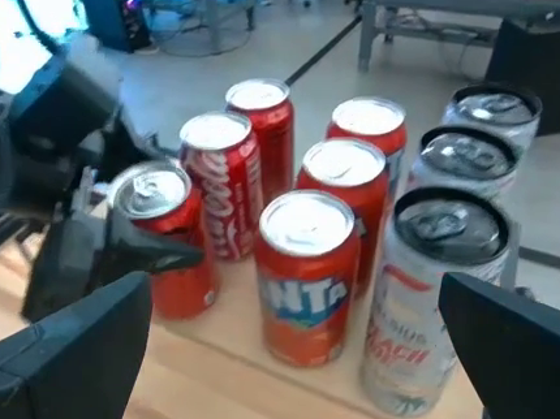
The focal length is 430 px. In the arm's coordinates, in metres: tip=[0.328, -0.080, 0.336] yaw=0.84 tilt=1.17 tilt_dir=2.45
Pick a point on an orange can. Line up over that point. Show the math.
Orange can: at (343, 165)
Spot straight below the gripper: below the image
Error right in the image ~ 0.031 m
Error up in the image ~ 0.175 m
Image right, in the arm's axes = (cos(yaw), sin(yaw)) = (cos(0.84), sin(0.84)) = (0.667, 0.745)
Image up, in the arm's axes = (-sin(yaw), cos(yaw)) = (-0.745, 0.667)
Move = error right * image right + error up * image up = 0.031 * (0.667, 0.745) + 0.175 * (-0.745, 0.667) = (-0.110, 0.140) m
New position = tip + move = (0.328, -0.080) + (-0.110, 0.140) = (0.218, 0.060) m
Distance to move = sqrt((-0.110)**2 + 0.140**2) = 0.178 m
Lined up already (within 0.02 m)? 0.178 >= 0.02, so no
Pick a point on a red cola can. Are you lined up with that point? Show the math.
Red cola can: at (222, 159)
Spot straight below the gripper: below the image
Error right in the image ~ -0.055 m
Error up in the image ~ 0.198 m
Image right, in the arm's axes = (cos(yaw), sin(yaw)) = (cos(0.84), sin(0.84)) = (0.667, 0.745)
Image up, in the arm's axes = (-sin(yaw), cos(yaw)) = (-0.745, 0.667)
Move = error right * image right + error up * image up = -0.055 * (0.667, 0.745) + 0.198 * (-0.745, 0.667) = (-0.184, 0.091) m
New position = tip + move = (0.328, -0.080) + (-0.184, 0.091) = (0.144, 0.011) m
Distance to move = sqrt((-0.184)**2 + 0.091**2) = 0.205 m
Lined up (within 0.02 m)? 0.205 >= 0.02, so no
